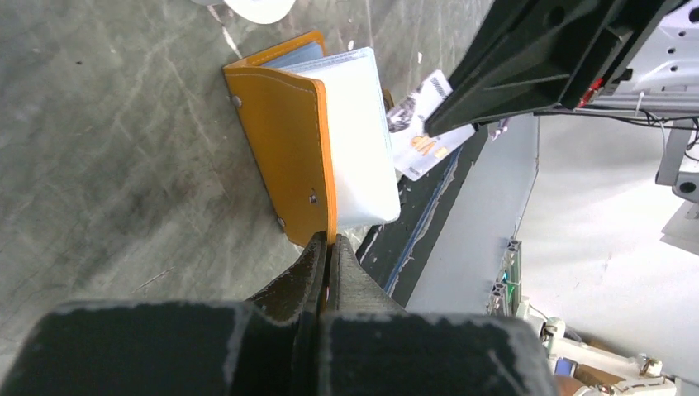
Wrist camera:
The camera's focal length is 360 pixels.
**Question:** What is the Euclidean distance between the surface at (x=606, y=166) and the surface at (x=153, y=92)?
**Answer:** approx. 124.9 cm

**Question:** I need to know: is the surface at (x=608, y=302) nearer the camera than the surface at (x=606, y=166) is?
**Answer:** no

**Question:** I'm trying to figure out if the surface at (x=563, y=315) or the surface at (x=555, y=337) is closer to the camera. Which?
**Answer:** the surface at (x=555, y=337)

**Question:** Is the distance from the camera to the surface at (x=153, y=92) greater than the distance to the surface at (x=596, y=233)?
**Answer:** no

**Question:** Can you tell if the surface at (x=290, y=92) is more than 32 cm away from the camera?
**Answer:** no

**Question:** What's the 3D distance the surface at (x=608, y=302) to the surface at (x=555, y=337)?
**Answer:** approx. 101.1 cm

